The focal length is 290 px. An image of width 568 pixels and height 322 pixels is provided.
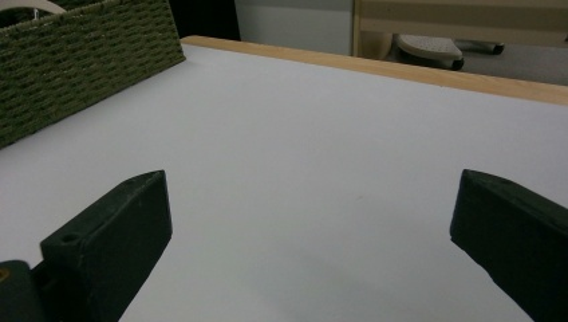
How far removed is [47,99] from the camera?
381 millimetres

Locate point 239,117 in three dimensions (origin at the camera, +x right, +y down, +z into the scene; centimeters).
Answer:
(-5.5, -5.3, 35.9)

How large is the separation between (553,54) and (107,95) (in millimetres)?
2251

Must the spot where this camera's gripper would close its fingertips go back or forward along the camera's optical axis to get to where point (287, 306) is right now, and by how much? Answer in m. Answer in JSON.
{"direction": "forward", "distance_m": 0.069}

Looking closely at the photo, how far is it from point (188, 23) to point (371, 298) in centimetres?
144.2

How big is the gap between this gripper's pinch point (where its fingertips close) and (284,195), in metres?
0.142

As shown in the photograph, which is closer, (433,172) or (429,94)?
(433,172)

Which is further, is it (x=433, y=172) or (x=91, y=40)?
(x=91, y=40)

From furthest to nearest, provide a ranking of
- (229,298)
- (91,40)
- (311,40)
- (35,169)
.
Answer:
(311,40) > (91,40) > (35,169) > (229,298)

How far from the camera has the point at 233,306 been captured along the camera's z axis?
0.185 meters

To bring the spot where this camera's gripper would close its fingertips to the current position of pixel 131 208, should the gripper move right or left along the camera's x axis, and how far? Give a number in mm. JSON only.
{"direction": "left", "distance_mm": 46}

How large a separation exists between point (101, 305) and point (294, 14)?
5.512ft

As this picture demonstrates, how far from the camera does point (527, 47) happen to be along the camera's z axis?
1772mm

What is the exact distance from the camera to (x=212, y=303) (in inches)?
7.37

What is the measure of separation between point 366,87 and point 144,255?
356 millimetres

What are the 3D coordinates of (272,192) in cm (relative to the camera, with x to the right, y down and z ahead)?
(-1.0, 2.8, 25.6)

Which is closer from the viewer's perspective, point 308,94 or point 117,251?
point 117,251

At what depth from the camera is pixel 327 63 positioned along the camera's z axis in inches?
19.72

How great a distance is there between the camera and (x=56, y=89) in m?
0.385

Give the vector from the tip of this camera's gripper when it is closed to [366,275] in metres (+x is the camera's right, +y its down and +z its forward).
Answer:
(0.045, 0.069, 0.078)

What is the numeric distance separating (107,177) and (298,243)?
0.699 ft

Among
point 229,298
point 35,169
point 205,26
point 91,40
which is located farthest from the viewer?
point 205,26

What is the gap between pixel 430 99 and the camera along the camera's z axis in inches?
13.35

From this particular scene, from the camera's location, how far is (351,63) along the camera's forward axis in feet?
1.610

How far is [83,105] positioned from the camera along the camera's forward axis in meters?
0.416

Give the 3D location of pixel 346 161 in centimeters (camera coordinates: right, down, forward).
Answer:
(5.9, 0.1, 27.5)

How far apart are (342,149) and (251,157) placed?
9.2 centimetres
